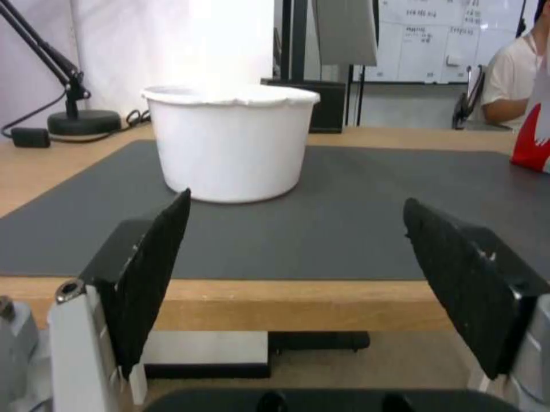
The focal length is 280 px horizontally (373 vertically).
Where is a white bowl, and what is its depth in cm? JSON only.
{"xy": [232, 143], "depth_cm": 30.1}
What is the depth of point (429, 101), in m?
2.982
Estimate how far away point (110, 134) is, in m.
0.620
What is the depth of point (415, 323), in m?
0.225
